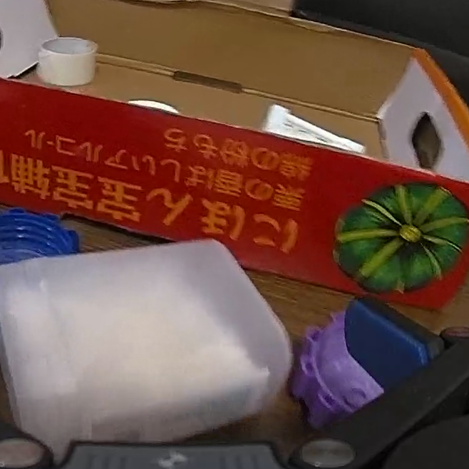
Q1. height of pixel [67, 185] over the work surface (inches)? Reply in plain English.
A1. Its height is 1.0 inches.

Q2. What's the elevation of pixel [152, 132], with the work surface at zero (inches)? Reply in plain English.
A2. Its height is 2.4 inches.

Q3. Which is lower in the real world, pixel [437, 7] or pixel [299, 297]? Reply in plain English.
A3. Pixel [299, 297] is lower.

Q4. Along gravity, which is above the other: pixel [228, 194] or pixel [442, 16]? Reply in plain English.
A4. It's pixel [442, 16].

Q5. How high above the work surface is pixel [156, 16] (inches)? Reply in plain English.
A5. It's 2.0 inches up.

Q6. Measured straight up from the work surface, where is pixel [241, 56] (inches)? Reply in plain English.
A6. It's 1.2 inches up.

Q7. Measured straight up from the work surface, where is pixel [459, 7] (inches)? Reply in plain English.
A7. It's 4.2 inches up.

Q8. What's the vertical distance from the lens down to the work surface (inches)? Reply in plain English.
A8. It's 6.2 inches up.

